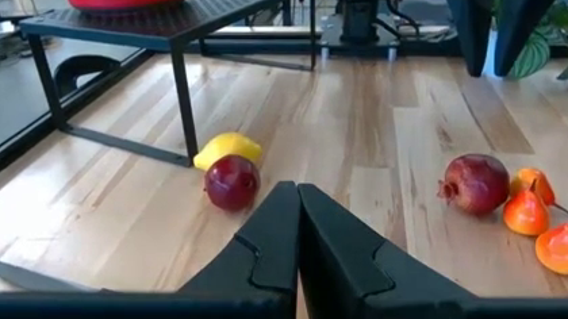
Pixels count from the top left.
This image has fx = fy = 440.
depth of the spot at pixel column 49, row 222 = 37.5 cm
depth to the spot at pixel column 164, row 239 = 35.3 cm
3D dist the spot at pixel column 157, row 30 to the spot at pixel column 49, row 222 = 19.8 cm
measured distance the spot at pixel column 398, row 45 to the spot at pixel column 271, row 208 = 70.7 cm
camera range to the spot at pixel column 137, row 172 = 44.7 cm
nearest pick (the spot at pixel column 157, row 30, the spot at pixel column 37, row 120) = the spot at pixel column 157, row 30
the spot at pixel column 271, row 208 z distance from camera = 8.8 cm
